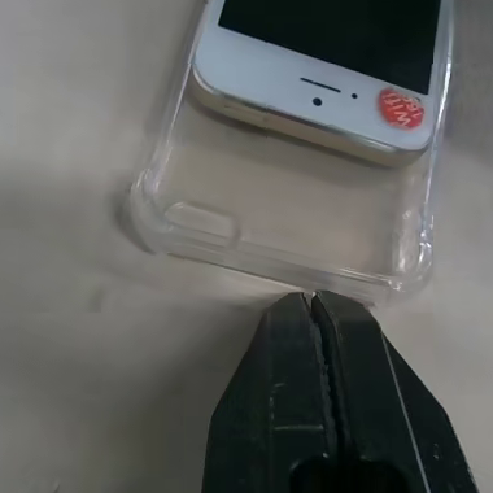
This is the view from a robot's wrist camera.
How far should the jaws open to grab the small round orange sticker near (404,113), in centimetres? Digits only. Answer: 1.1
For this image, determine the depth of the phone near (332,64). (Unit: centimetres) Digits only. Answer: 11.1
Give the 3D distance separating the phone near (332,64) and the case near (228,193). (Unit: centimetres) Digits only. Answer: 3.7
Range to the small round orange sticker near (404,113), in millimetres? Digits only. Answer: 112
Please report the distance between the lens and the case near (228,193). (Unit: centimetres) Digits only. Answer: 10.6
